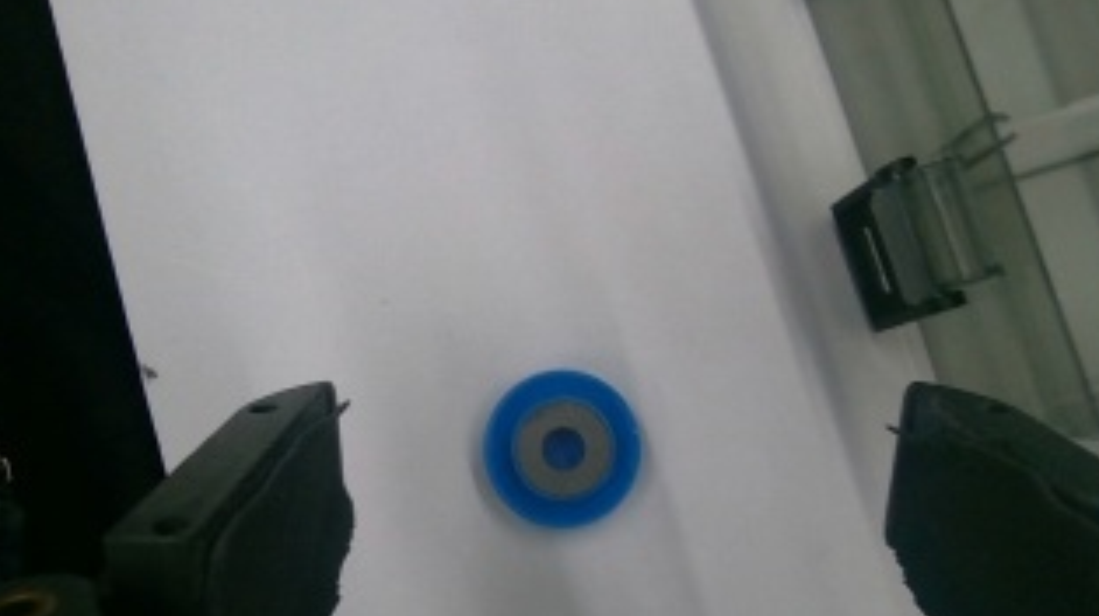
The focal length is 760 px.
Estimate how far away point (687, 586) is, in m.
0.147
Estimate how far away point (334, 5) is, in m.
0.155
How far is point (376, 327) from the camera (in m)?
0.150
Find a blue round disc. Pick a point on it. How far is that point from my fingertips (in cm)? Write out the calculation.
Where the fingertips would meet: pixel (608, 422), depth ≈ 11.2 cm
Blue round disc: pixel (561, 439), depth ≈ 14.3 cm
Ahead = object depth − fingertip depth = 14.3 − 11.2 = 3.1 cm
Right of the fingertips ≈ -0.6 cm
Down from the fingertips ≈ 0.5 cm
Straight-line distance = √(ahead² + right² + down²) = √(3.1² + (-0.6)² + 0.5²) = 3.2 cm
